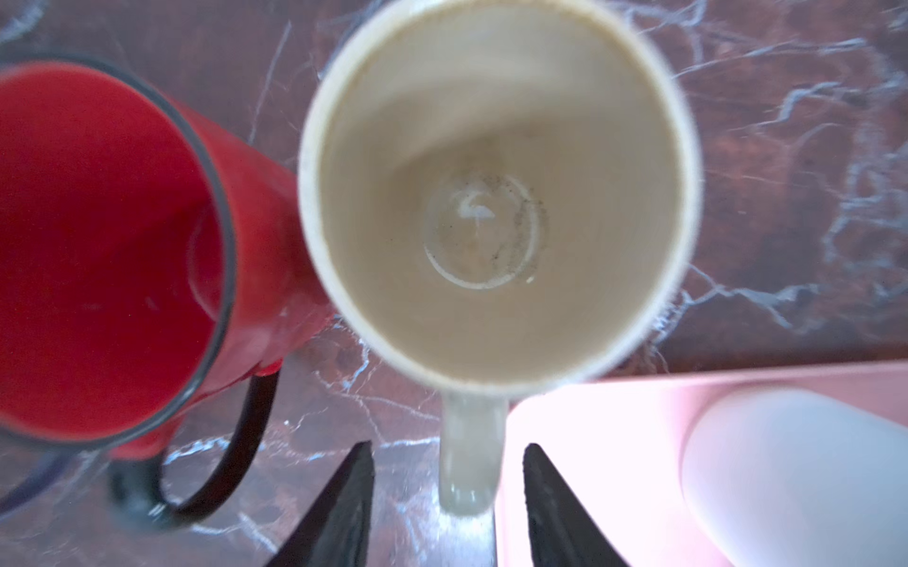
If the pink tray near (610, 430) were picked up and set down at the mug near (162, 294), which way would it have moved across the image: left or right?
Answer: Left
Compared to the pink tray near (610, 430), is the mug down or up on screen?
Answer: Up
